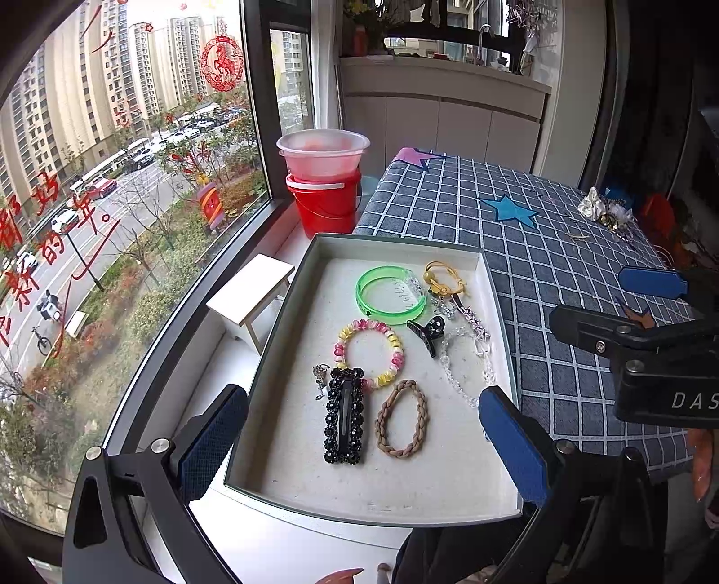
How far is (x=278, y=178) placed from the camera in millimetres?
1176

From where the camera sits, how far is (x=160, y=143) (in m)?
0.543

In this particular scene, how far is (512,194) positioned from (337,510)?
0.616 metres

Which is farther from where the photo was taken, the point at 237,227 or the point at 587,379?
the point at 237,227

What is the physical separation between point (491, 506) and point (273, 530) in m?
0.672

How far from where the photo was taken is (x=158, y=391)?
0.634 meters

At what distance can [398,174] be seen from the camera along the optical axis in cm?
52.6

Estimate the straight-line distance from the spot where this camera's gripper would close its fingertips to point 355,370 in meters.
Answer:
0.097

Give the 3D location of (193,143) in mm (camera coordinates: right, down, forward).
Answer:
(-560, -544, 671)

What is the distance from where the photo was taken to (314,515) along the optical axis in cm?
13.9

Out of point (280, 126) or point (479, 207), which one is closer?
point (479, 207)

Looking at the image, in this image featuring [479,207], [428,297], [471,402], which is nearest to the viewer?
[471,402]

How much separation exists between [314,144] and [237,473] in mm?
1336

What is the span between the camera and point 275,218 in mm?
1193

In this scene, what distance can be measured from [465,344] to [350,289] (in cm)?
13.8

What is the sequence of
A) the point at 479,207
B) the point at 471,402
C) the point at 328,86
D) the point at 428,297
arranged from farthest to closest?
the point at 328,86 > the point at 479,207 > the point at 428,297 > the point at 471,402

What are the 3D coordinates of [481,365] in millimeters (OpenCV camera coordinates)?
(112, 55, 241)

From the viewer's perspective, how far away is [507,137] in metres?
1.144

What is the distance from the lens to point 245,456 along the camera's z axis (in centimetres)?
17.5

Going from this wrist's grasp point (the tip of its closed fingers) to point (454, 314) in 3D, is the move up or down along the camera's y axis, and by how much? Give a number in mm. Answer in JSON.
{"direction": "up", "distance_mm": 28}

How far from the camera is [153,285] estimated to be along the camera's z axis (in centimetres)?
66.5

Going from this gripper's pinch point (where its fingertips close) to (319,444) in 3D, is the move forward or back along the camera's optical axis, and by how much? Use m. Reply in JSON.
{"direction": "forward", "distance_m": 0.068}

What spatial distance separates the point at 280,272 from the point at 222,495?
72.8cm

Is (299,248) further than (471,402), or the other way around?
(299,248)

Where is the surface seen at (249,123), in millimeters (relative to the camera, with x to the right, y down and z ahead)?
(-480, -778, 913)

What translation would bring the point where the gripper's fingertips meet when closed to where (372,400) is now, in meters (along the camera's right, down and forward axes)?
(0.008, 0.043, 0.091)

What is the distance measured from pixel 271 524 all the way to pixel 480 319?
2.391 feet
